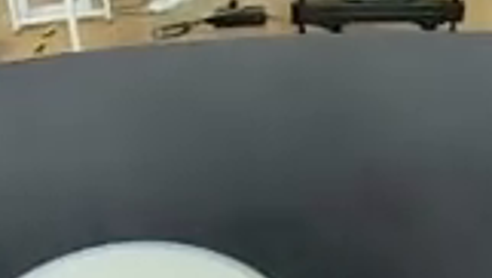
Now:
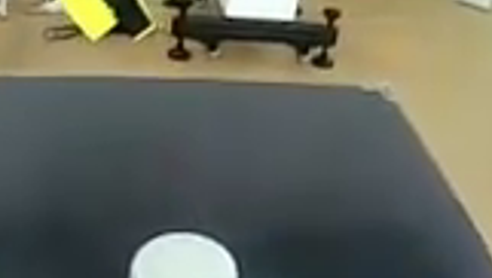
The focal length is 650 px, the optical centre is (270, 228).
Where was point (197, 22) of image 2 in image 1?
[316, 7]
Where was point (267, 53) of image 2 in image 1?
[392, 34]
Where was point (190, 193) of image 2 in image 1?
[436, 165]
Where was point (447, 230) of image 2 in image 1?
out of view
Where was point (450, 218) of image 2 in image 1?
out of view
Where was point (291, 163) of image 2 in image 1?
out of view
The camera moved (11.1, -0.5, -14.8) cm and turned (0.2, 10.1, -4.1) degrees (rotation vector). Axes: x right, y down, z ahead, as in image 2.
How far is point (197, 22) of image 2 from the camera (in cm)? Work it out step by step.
In image 1: (316, 7)
Lens distortion: too large to triangulate
Depth by eye ≈ 246.0 cm
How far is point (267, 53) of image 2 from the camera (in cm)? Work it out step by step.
In image 1: (392, 34)
Lens distortion: too large to triangulate
Depth by eye ≈ 268.9 cm
